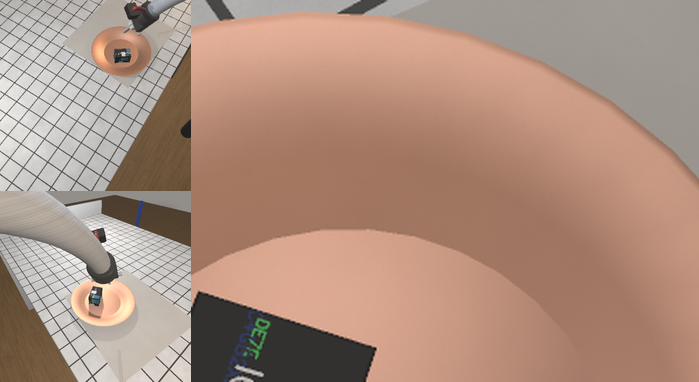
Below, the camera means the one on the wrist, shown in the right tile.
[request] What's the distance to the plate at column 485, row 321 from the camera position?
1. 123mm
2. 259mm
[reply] 2
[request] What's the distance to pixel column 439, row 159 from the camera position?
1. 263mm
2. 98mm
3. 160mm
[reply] 1
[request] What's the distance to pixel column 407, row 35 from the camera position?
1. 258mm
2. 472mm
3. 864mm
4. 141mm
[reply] 1
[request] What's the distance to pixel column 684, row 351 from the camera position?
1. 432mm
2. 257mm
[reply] 2
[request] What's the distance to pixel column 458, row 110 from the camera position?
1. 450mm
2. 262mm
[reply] 2
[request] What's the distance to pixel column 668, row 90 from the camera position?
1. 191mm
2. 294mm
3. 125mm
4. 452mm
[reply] 2
